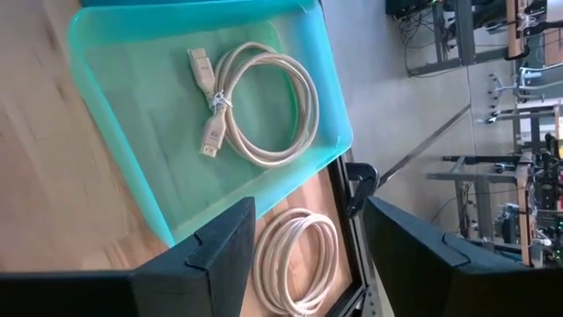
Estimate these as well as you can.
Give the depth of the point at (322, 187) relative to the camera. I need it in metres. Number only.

0.4

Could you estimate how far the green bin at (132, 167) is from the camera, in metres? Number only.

0.2

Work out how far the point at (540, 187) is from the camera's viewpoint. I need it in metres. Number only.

2.9

